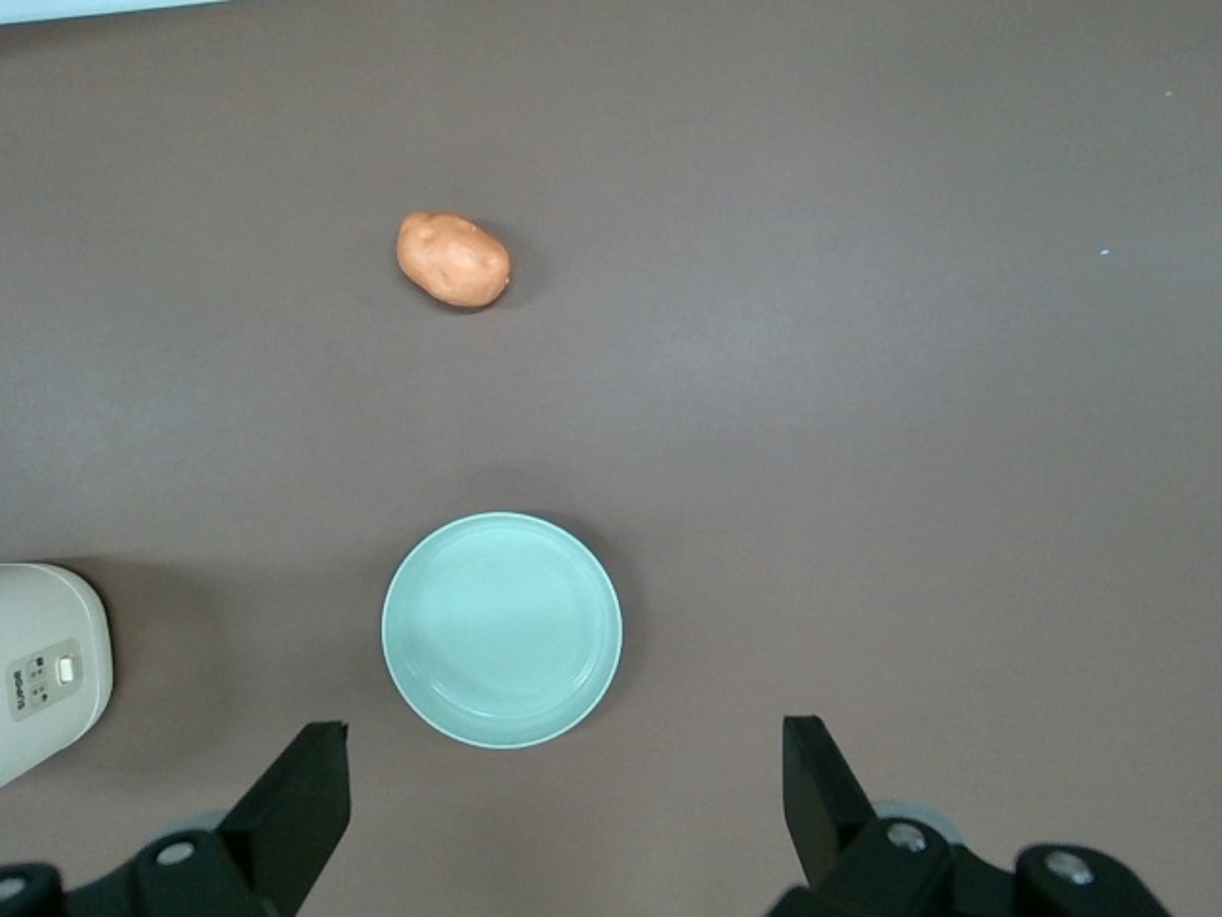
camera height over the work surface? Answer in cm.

62.6 cm

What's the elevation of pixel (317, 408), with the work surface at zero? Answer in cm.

0.0 cm

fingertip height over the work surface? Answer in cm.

47.4 cm

